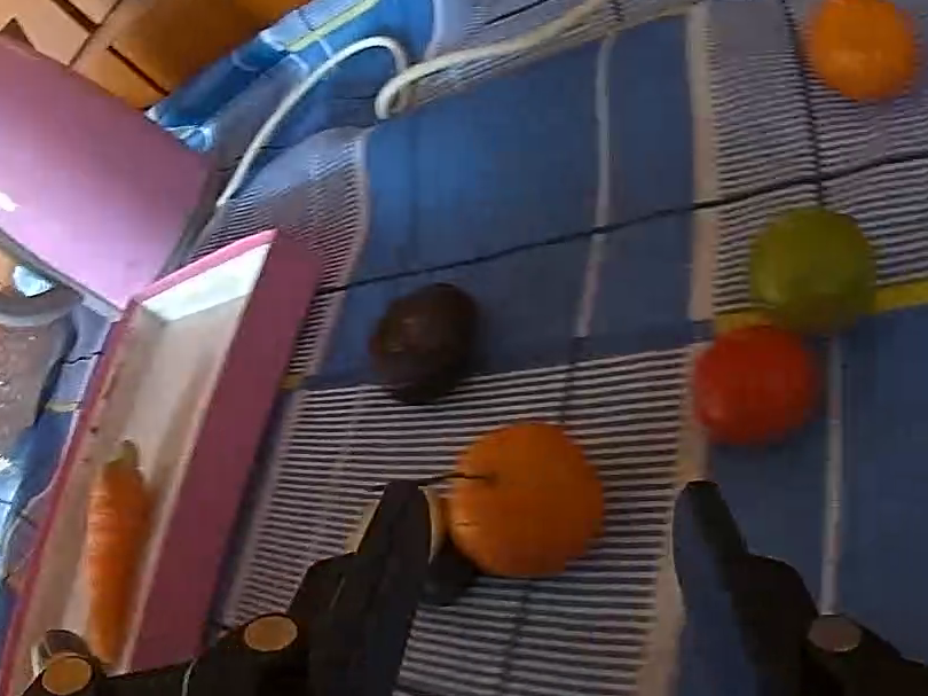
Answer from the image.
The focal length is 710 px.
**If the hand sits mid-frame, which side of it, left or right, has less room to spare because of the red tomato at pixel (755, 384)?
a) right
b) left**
a) right

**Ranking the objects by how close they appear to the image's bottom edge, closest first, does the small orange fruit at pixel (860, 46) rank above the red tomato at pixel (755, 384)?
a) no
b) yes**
a) no

